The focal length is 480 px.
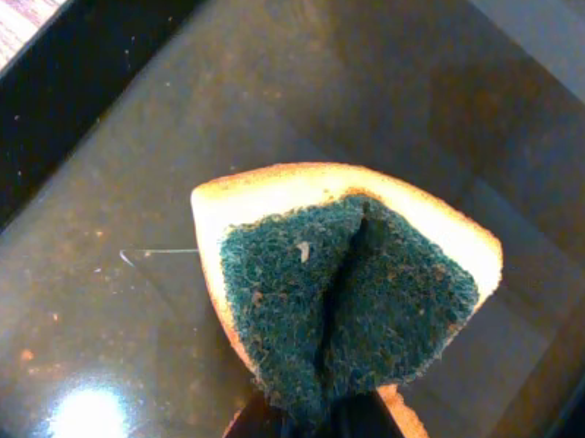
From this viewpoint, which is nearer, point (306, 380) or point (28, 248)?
point (306, 380)

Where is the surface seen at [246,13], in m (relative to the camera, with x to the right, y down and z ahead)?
(-0.014, -0.064, 0.147)

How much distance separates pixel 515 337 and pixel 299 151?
3.61 inches

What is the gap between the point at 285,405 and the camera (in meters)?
0.07

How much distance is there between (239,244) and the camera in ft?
0.25

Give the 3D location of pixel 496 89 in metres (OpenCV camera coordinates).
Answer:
(0.068, -0.043, 0.153)

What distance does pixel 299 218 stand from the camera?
7.7 centimetres

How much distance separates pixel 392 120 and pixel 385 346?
9.3cm

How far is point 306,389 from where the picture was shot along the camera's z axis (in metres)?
0.07

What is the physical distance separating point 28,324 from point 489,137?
15.1 cm

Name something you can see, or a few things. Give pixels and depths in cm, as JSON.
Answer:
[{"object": "rectangular tray", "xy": [62, 142], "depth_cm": 13.4}, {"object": "sponge", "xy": [345, 295], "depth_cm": 7.9}]

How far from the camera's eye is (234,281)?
0.245 ft

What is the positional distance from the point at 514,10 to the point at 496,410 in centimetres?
13.2

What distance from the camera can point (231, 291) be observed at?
2.94 inches

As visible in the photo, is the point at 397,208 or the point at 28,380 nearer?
the point at 397,208

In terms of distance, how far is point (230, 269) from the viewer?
7.5 cm

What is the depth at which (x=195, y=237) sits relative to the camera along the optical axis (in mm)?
143
